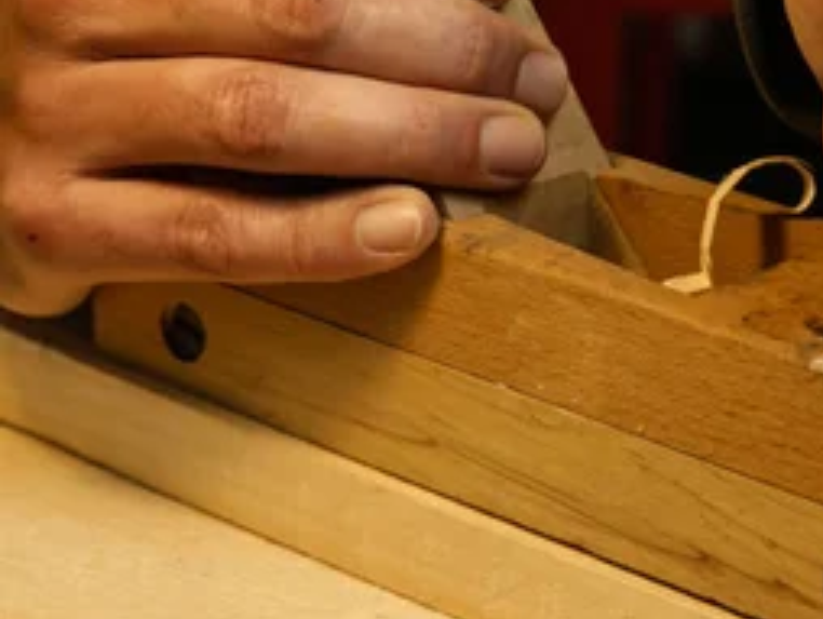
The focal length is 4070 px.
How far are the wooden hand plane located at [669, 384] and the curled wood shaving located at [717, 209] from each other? Roughly 6.3 centimeters.
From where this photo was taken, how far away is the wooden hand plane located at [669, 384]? Roughly 72.7 centimeters.
